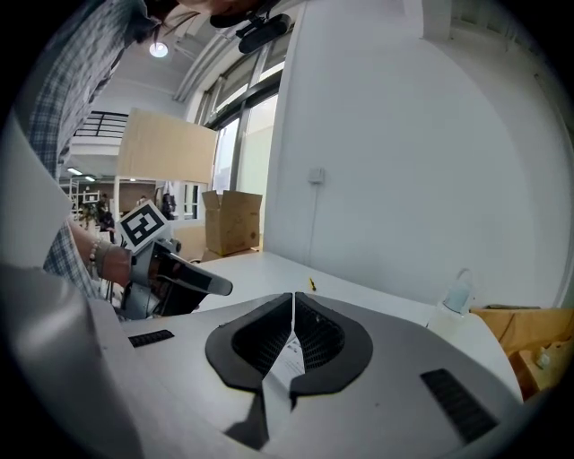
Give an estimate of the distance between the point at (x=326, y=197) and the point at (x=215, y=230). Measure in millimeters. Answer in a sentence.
The point at (x=326, y=197) and the point at (x=215, y=230) sit about 728 mm from each other.
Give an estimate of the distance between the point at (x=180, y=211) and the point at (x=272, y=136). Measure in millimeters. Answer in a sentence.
The point at (x=180, y=211) and the point at (x=272, y=136) sit about 1262 mm from each other.
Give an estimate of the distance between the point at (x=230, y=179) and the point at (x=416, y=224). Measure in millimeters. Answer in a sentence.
The point at (x=230, y=179) and the point at (x=416, y=224) sit about 1910 mm from each other.
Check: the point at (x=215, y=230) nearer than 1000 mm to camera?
yes
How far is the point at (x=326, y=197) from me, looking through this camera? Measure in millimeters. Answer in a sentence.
Judging by eye, the point at (x=326, y=197) is 704 mm from the camera.
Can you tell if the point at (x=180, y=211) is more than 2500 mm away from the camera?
no
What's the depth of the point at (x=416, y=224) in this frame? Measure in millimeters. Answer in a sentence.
The point at (x=416, y=224) appears at a camera distance of 466 mm.
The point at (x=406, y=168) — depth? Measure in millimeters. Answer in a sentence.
The estimated depth of the point at (x=406, y=168) from the camera is 465 mm.
